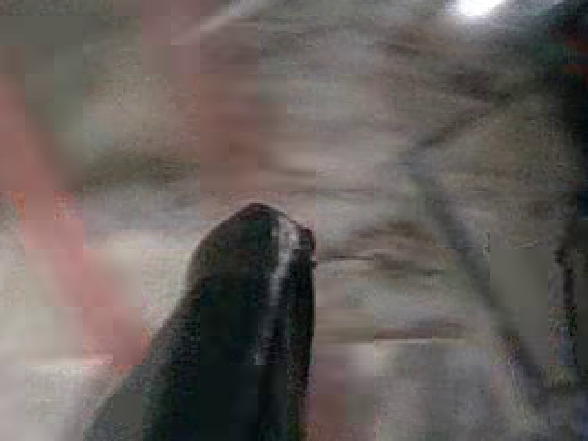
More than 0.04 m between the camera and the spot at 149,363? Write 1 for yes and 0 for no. 1
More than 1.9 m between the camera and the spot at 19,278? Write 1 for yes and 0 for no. 0
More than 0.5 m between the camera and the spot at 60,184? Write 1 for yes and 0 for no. 1
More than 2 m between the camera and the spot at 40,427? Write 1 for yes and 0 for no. 0
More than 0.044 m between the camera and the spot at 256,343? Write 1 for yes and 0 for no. 1
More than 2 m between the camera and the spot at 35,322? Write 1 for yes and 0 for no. 0
